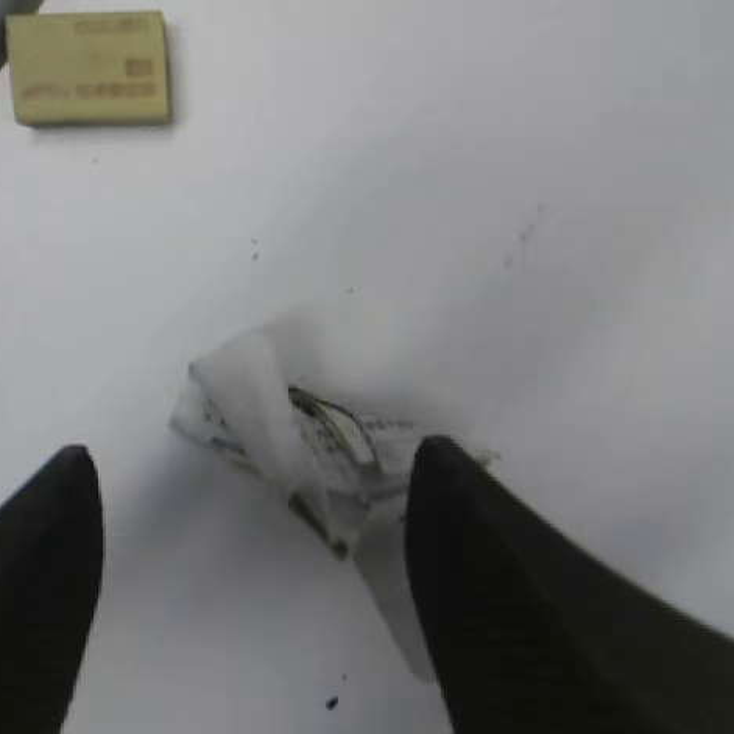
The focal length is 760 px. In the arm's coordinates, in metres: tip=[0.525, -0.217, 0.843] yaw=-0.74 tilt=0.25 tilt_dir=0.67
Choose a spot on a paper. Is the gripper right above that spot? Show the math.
Paper: at (303, 437)
Spot straight below the gripper: (249, 446)
Error right in the image: about 0.011 m
Error up in the image: about 0.002 m
Image right, in the arm's axes = (cos(yaw), sin(yaw)) = (cos(-0.74), sin(-0.74)) = (0.738, -0.674)
Image up, in the arm's axes = (-sin(yaw), cos(yaw)) = (0.674, 0.738)
Move = error right * image right + error up * image up = 0.011 * (0.738, -0.674) + 0.002 * (0.674, 0.738) = (0.009, -0.006) m
New position = tip + move = (0.525, -0.217) + (0.009, -0.006) = (0.534, -0.223) m
Length of the move = sqrt(0.009^2 + (-0.006)^2) = 0.011 m
Lined up (within 0.02 m)? 0.011 < 0.02, so yes
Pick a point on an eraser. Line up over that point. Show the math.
Eraser: at (89, 67)
Spot straight below the gripper: (249, 446)
Error right in the image: about -0.030 m
Error up in the image: about 0.074 m
Image right, in the arm's axes = (cos(yaw), sin(yaw)) = (cos(-0.74), sin(-0.74)) = (0.738, -0.674)
Image up, in the arm's axes = (-sin(yaw), cos(yaw)) = (0.674, 0.738)
Move = error right * image right + error up * image up = -0.030 * (0.738, -0.674) + 0.074 * (0.674, 0.738) = (0.028, 0.075) m
New position = tip + move = (0.525, -0.217) + (0.028, 0.075) = (0.553, -0.142) m
Length of the move = sqrt(0.028^2 + 0.075^2) = 0.080 m
Lined up already (within 0.02 m)? 0.080 >= 0.02, so no
